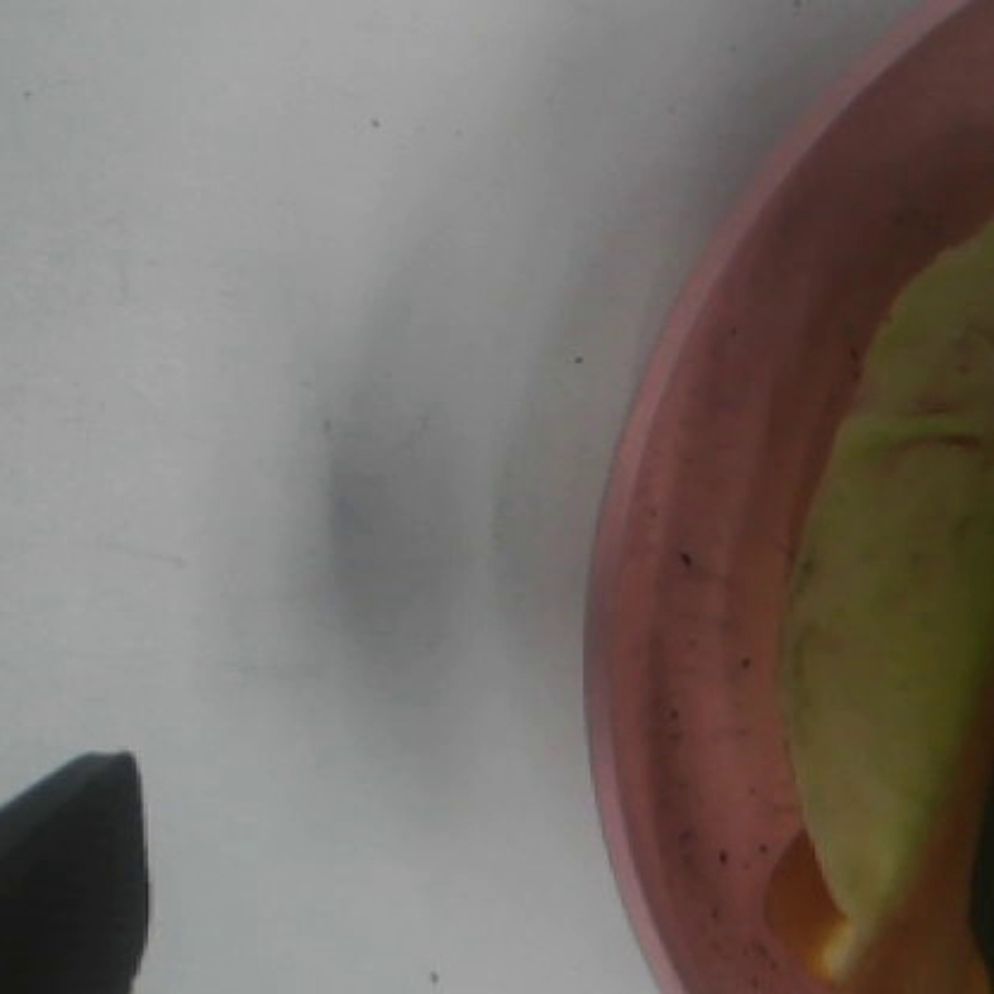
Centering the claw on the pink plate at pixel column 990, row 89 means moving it 6.1 centimeters right and 6.9 centimeters up.
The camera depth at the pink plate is 16.7 centimeters.
